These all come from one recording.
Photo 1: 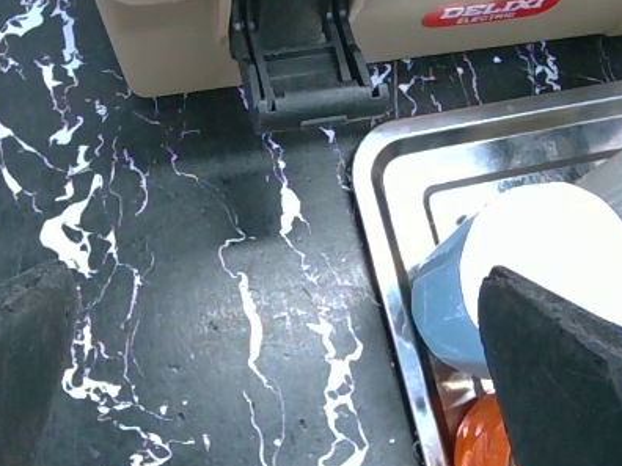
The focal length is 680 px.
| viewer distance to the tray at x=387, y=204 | 396 mm |
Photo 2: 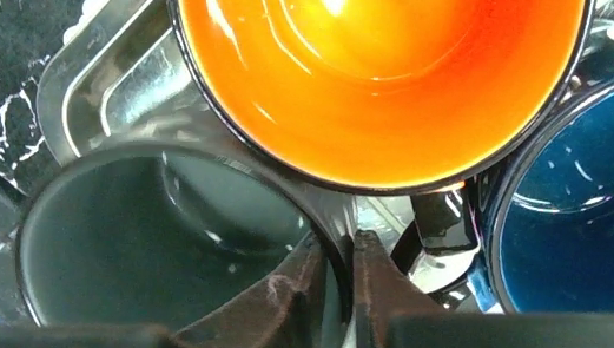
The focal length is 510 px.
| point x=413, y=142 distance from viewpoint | 127 mm |
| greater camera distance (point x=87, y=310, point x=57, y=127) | Point x=57, y=127 |
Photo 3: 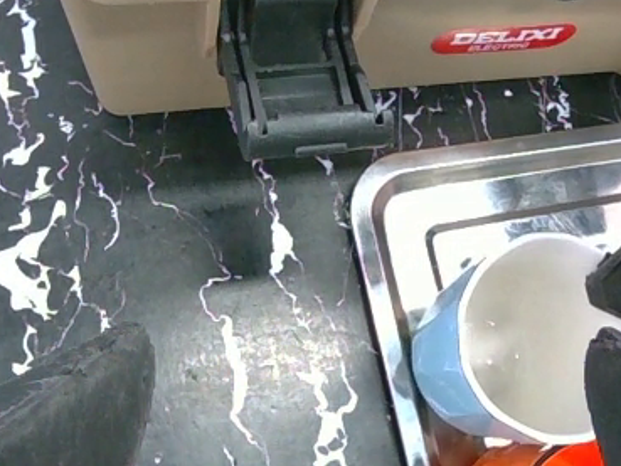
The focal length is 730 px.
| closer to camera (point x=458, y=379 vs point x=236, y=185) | Point x=458, y=379 |
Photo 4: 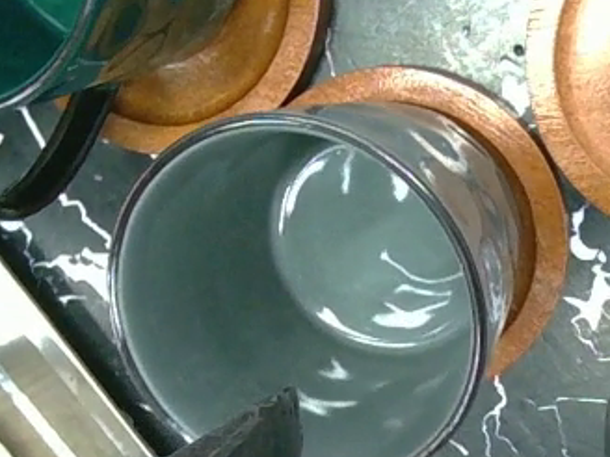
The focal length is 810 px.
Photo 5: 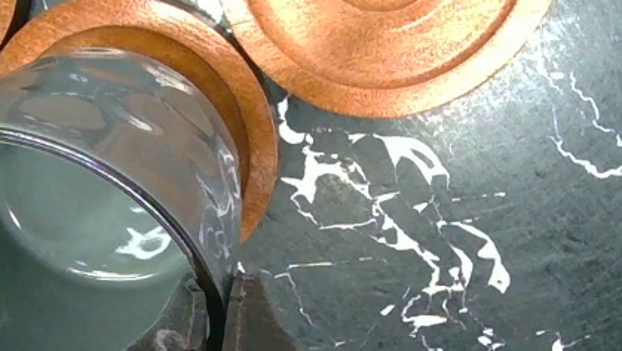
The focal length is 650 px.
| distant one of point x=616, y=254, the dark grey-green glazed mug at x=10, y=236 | Point x=616, y=254 |
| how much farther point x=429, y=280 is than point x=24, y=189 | 78 mm |
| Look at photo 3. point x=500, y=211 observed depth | 407 mm |
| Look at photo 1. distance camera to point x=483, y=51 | 433 mm |
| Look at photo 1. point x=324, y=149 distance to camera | 403 mm |
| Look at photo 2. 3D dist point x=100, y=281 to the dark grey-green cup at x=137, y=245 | 19 mm |
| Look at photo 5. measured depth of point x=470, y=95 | 230 mm |
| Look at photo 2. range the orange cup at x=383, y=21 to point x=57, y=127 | 135 mm |
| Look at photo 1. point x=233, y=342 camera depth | 370 mm |
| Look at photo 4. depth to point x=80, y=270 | 322 mm |
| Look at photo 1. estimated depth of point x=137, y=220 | 378 mm |
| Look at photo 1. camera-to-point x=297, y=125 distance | 251 mm |
